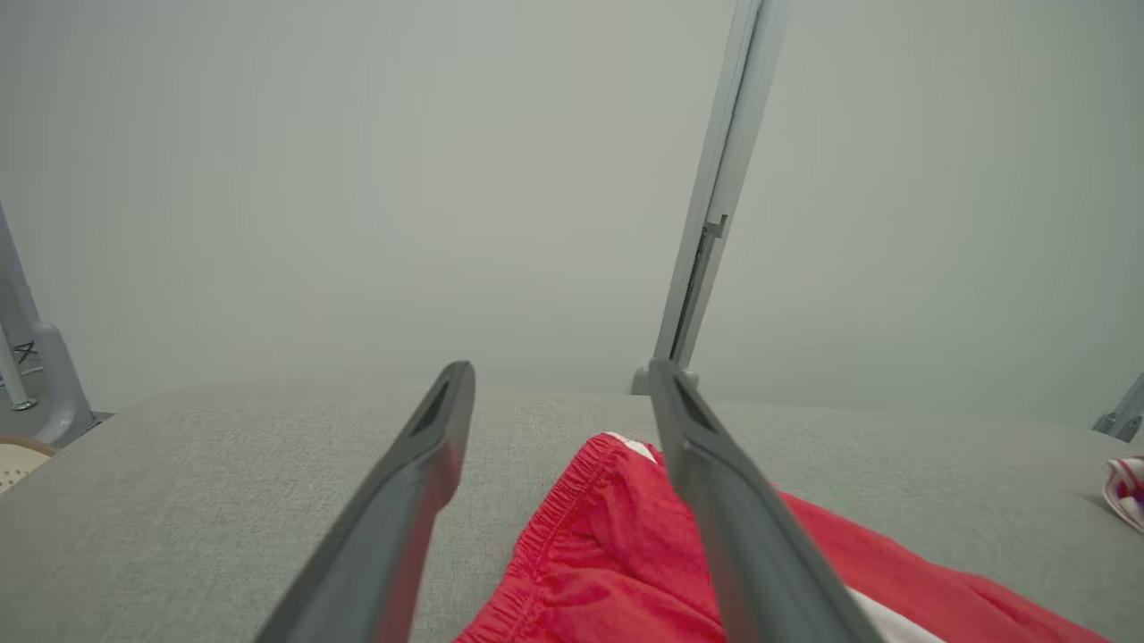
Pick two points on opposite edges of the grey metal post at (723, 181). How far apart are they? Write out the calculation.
Actual size ≈ 6.8 cm
Edges: (697, 175), (741, 186)
Size in the image = √((741 - 697)² + (186 - 175)²) = 45 px
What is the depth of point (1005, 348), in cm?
78.2
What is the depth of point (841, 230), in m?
0.671
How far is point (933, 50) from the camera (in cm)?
56.5
